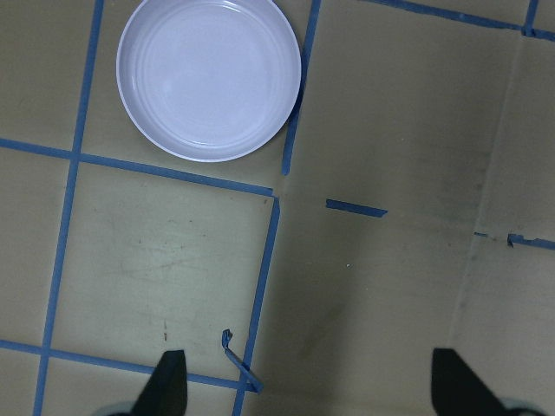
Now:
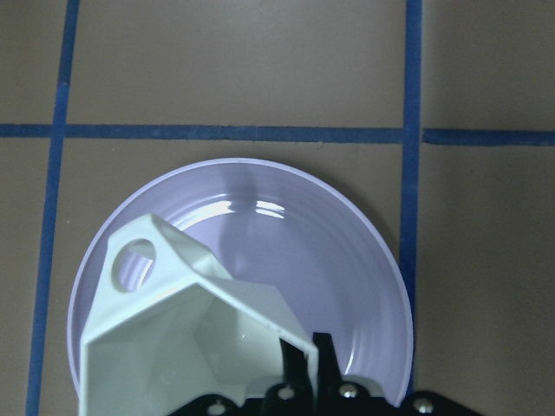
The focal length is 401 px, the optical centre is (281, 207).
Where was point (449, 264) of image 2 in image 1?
[327, 58]
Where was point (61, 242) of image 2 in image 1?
[107, 16]
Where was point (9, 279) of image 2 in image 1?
[72, 35]
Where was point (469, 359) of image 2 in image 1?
[329, 107]
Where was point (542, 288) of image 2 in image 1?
[369, 76]
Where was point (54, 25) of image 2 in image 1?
out of view
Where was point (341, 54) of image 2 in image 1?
out of view
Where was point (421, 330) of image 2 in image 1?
[308, 90]
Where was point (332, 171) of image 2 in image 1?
out of view
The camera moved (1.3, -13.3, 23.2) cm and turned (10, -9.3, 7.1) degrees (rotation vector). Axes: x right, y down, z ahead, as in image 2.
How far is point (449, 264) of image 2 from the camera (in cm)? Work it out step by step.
Same point in image 1: (327, 58)
Lens distortion: small
With the camera's turn undone = (327, 58) rotated by (-10, 9.3, -7.1) degrees = (376, 122)
Disparity in y = 122 - 264 = -142 px
Pixels from centre = 122 - 207 = -85 px
Depth = (focal length × move down - pixels from centre × move ahead) / disparity = (401 × (-13.3) - (-85) × 23.2) / (-142) = (-5333.3 - (-1972)) / (-142) = -3361.3 / (-142) = 23.7 cm
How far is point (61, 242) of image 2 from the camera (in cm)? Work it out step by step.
Same point in image 1: (107, 16)
Lens distortion: small
With the camera's turn undone = (107, 16) rotated by (-10, 9.3, -7.1) degrees = (172, 120)
Disparity in y = 120 - 242 = -122 px
Pixels from centre = 120 - 207 = -87 px
Depth = (focal length × move down - pixels from centre × move ahead) / disparity = (401 × (-13.3) - (-87) × 23.2) / (-122) = (-5333.3 - (-2018.4)) / (-122) = -3314.9 / (-122) = 27.2 cm
